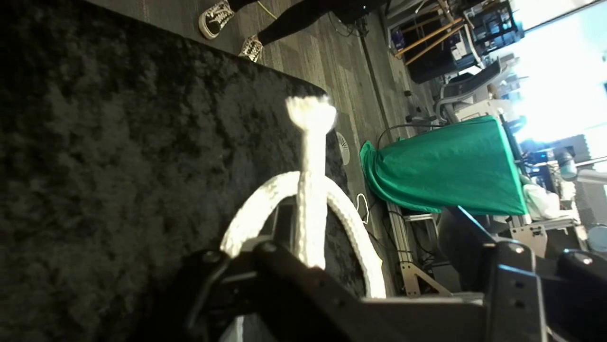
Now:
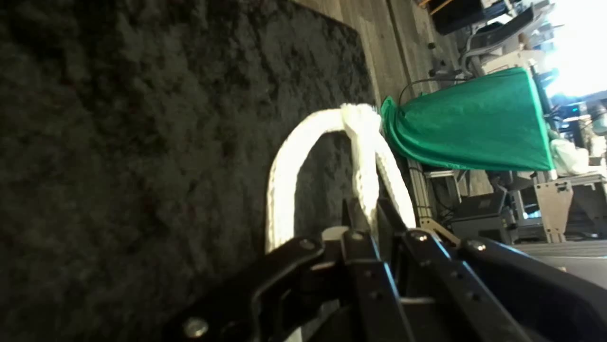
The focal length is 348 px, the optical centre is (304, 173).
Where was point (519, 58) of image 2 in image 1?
[489, 107]
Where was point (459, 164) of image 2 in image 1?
[437, 208]
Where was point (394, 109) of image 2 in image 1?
[373, 153]
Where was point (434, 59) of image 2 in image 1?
[410, 106]
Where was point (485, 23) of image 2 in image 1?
[457, 74]
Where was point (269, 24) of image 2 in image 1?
[228, 87]
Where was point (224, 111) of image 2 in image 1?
[169, 182]
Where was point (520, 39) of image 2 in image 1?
[489, 89]
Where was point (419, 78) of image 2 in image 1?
[397, 123]
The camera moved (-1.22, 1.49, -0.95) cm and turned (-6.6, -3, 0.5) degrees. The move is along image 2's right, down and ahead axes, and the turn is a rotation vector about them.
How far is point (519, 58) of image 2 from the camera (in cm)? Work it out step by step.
In image 1: (489, 107)
Lens distortion: small
Corrected for the turn = (489, 107) rotated by (6.6, 3, -0.5) degrees = (518, 60)
Disparity in y = 60 − 58 = 2 px, too small to triangulate
Depth ≈ 253.0 cm
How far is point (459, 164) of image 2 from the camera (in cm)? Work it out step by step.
In image 1: (437, 208)
Lens distortion: small
Corrected for the turn = (437, 208) rotated by (6.6, 3, -0.5) degrees = (458, 167)
Disparity in y = 167 − 164 = 3 px, too small to triangulate
Depth ≈ 180.4 cm
